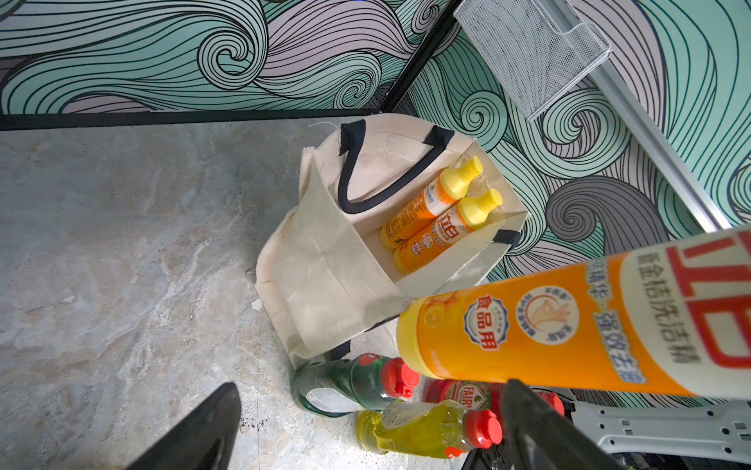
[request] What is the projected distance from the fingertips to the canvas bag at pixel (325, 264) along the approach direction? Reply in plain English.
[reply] Roughly 14.8 cm ahead of the tips.
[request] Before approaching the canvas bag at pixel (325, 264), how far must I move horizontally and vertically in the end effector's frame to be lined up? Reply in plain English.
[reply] The gripper should go 4.2 cm to the left and 4.3 cm down.
